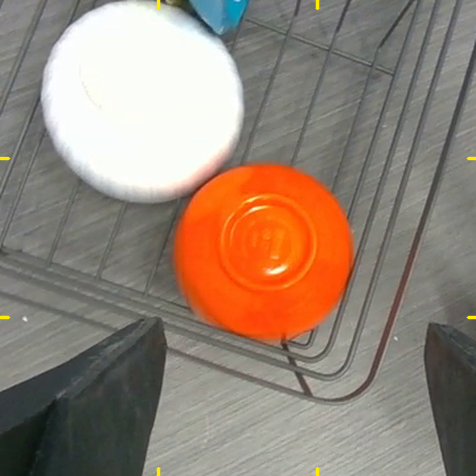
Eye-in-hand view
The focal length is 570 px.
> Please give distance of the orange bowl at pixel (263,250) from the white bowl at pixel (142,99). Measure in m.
Looks like 0.099 m.
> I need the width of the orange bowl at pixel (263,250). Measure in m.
Around 0.101 m, I'd say.
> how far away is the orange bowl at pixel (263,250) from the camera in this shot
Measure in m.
I'd estimate 0.301 m.
